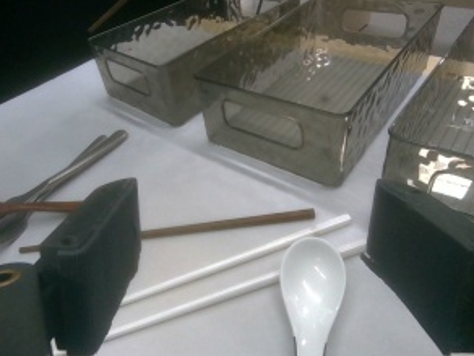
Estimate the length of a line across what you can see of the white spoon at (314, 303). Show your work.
Real size ≈ 3.4 cm
Edges: (284, 303), (340, 303)
Size in the image = 340 - 284 = 56 px
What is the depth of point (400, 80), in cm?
34.5
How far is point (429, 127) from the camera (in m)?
0.341
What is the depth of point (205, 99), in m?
0.341
